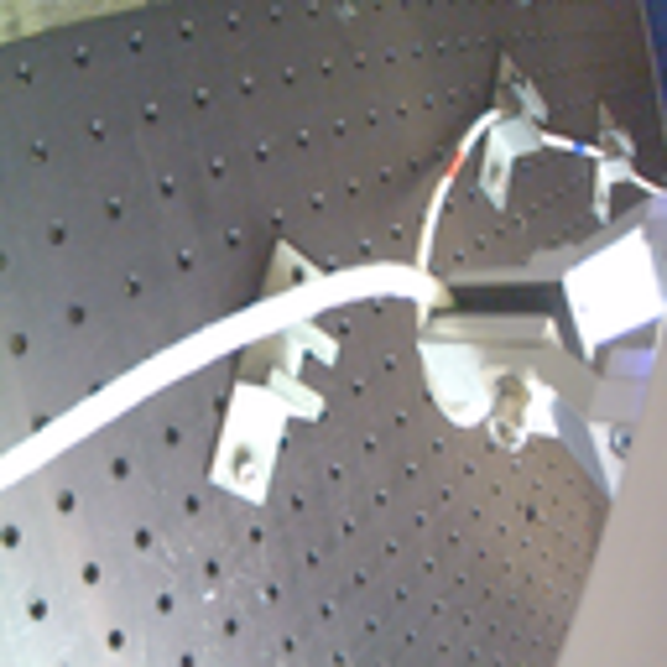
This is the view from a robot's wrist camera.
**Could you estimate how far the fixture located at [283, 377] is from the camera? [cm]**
22.1 cm

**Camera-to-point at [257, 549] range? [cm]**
24.0 cm

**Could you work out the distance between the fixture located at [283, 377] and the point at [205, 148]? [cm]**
8.2 cm

